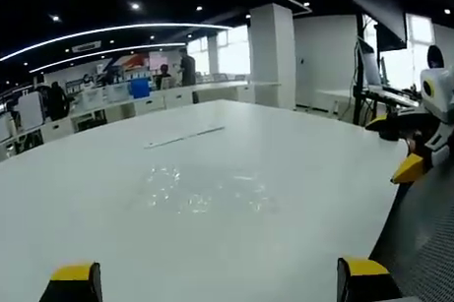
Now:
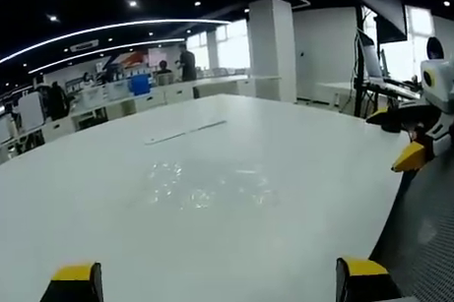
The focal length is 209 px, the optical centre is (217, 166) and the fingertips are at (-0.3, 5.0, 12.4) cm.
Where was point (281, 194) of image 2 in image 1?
[279, 201]
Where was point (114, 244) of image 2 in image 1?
[112, 245]
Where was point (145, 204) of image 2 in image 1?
[143, 207]
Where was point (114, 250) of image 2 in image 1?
[112, 250]
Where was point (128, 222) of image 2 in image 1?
[126, 225]
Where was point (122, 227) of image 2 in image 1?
[120, 230]
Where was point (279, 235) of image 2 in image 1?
[276, 241]
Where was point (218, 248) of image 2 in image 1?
[214, 252]
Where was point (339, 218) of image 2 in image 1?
[335, 225]
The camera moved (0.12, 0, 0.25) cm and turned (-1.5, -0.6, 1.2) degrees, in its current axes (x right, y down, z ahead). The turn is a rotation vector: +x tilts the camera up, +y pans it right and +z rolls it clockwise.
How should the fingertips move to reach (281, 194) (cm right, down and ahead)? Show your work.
Match in image 1: (279, 201)
Lens distortion: small
Corrected for the turn = (279, 201) rotated by (1.5, 0.6, -1.2) degrees = (282, 194)
Disparity in x = 282 − 281 = 1 px, too small to triangulate
Depth ≈ 32.2 cm
Right of the camera ≈ 10.3 cm
Down from the camera ≈ 4.5 cm
From the fingertips = (right, down, depth) − fingertips = (10.3, 4.5, 32.2) − (-0.3, 5.0, 12.4) = (10.6, -0.5, 19.8) cm
If I closed now, would that point be between the fingertips? no
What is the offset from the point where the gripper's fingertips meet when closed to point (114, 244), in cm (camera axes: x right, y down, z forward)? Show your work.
Match in image 1: (112, 245)
Lens distortion: too large to triangulate
Depth ≈ 24.8 cm
Right of the camera ≈ -14.2 cm
Down from the camera ≈ 10.8 cm
From the fingertips = (right, down, depth) − fingertips = (-14.2, 10.8, 24.8) − (-0.3, 5.0, 12.4) = (-13.9, 5.8, 12.4) cm
If I closed now, would that point be between the fingertips? no
